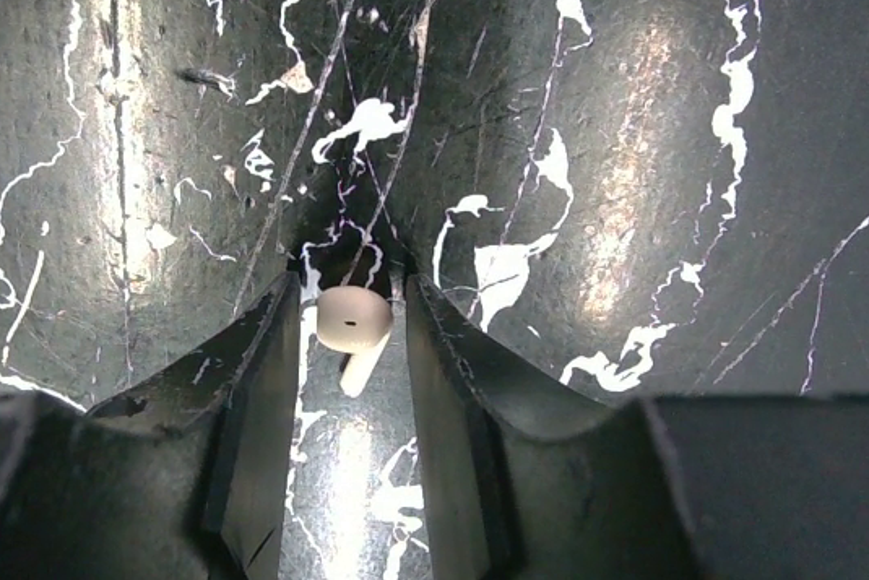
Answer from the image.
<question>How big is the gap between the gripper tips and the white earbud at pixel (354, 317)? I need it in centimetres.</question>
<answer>0.9 cm.</answer>
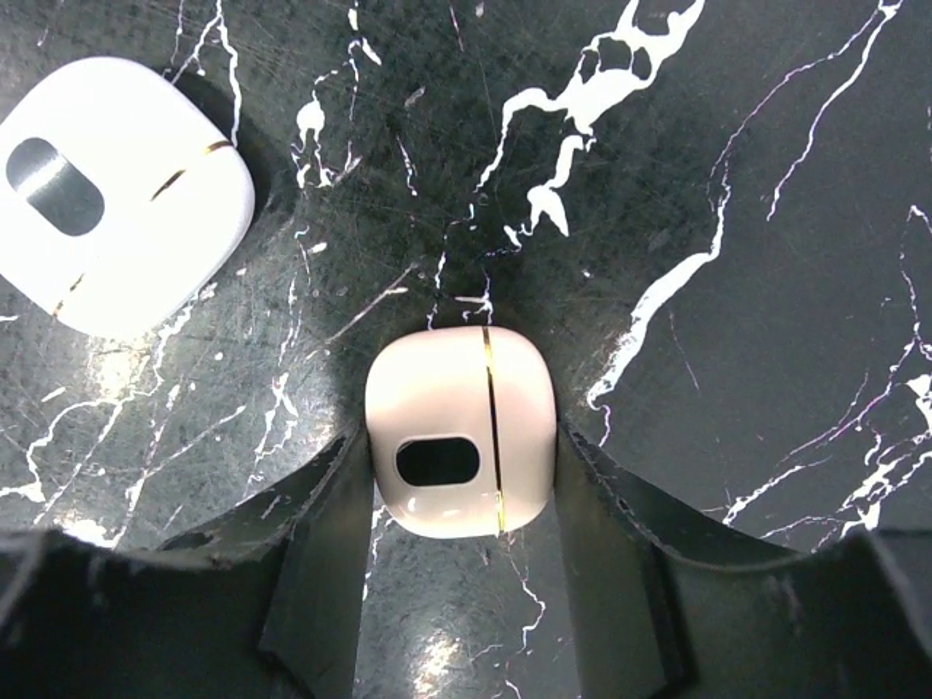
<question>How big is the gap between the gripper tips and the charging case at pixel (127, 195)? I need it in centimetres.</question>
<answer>9.1 cm.</answer>
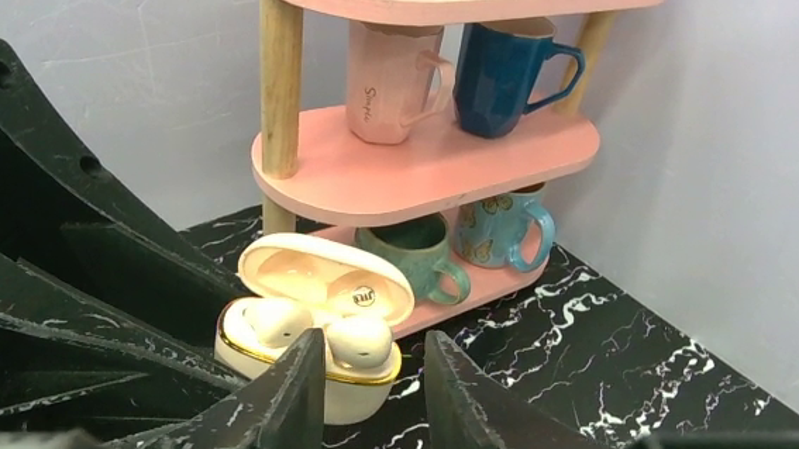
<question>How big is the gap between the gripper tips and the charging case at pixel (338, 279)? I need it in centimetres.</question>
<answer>2.4 cm.</answer>
